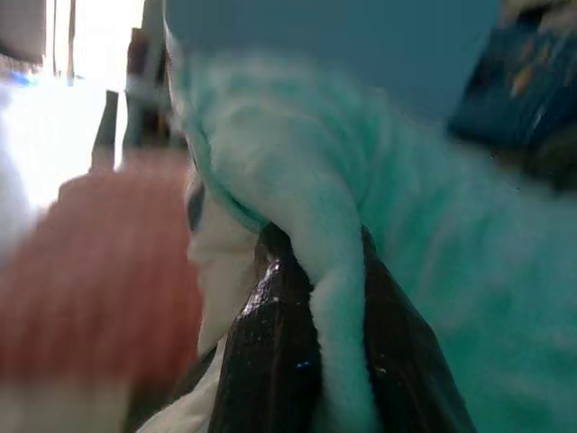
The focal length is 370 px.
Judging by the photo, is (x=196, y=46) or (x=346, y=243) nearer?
(x=346, y=243)

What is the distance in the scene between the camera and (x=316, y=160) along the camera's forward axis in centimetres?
8.4

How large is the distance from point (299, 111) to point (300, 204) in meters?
0.05

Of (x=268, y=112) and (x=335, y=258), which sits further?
(x=268, y=112)

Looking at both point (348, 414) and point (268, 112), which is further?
point (268, 112)

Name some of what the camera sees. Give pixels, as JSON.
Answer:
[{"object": "pillow", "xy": [406, 244]}]

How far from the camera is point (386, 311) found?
60 mm

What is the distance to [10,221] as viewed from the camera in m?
0.89

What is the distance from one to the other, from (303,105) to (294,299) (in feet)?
0.24

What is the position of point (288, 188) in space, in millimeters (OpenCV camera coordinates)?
(-1, -6, 73)

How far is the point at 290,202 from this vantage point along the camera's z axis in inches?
2.79

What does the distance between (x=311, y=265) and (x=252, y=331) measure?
1.5cm

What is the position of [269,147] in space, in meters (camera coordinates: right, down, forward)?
(-0.005, -0.016, 0.085)

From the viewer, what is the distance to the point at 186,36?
1.121 ft

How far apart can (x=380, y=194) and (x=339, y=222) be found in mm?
54

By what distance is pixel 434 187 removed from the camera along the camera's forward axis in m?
0.12

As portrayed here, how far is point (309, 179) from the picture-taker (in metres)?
0.07

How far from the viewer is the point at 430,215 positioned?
0.385 ft
